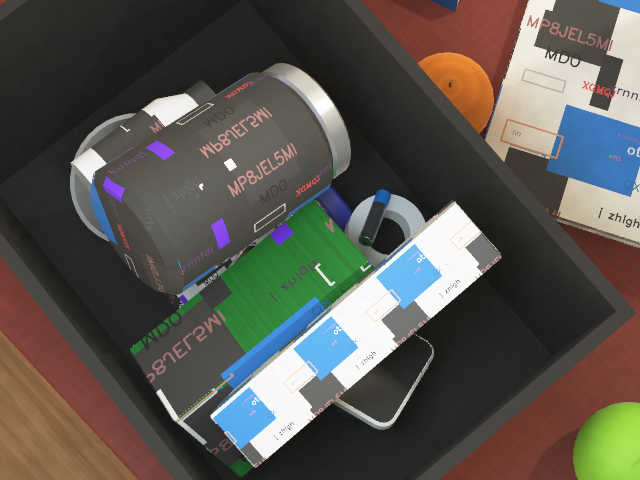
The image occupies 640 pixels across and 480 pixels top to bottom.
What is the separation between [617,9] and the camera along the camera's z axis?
0.96 metres

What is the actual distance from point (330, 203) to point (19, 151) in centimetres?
23.8

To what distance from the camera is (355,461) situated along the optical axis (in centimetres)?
90.1

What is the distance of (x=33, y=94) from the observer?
0.86 m

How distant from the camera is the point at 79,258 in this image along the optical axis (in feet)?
3.06

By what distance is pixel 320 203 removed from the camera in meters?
0.88

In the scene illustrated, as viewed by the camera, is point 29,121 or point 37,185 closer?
point 29,121

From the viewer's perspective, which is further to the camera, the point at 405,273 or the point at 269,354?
the point at 269,354

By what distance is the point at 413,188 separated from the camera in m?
0.93

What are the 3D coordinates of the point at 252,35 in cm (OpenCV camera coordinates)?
(-5.3, -16.0, 96.9)

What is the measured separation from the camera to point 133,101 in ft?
3.15

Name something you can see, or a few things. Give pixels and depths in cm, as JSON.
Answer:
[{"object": "jar", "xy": [220, 176], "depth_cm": 69.6}]

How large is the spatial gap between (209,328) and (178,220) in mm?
114

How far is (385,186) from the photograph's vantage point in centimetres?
94.3

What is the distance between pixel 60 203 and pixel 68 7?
0.654 ft

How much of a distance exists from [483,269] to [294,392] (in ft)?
0.42

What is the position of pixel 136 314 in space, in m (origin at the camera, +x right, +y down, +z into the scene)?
(-0.137, 0.056, 0.925)

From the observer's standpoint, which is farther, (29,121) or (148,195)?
(29,121)
